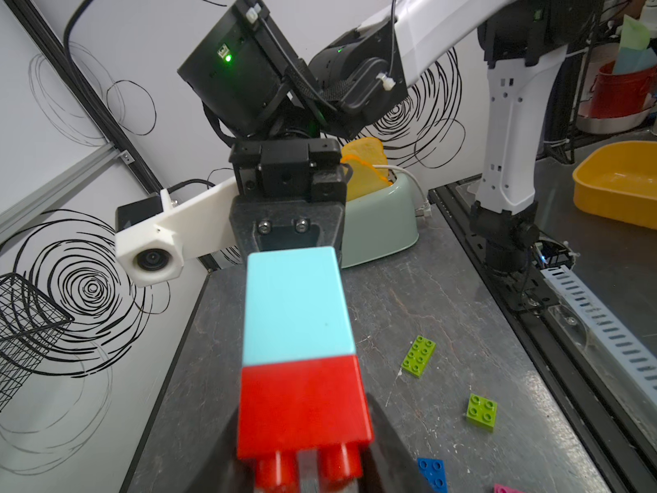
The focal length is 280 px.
* **foreground pick, the spot at (x=41, y=148) vs the spot at (x=325, y=297):** spot at (x=325, y=297)
* **camera depth of the spot at (x=370, y=463) (centimeters):** 7
* **the spot at (x=375, y=325) range from camera (centimeters):** 56
